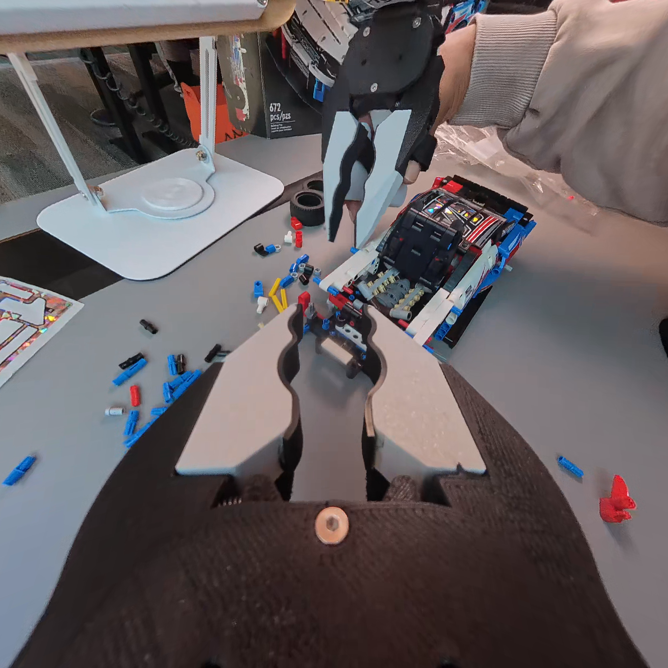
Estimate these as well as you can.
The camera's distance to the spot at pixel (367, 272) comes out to 24 cm.
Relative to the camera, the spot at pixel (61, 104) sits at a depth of 193 cm.
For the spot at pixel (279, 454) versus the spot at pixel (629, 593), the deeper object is the spot at pixel (629, 593).
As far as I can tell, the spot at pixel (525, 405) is 23 cm from the camera.
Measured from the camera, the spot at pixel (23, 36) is 16 cm away.
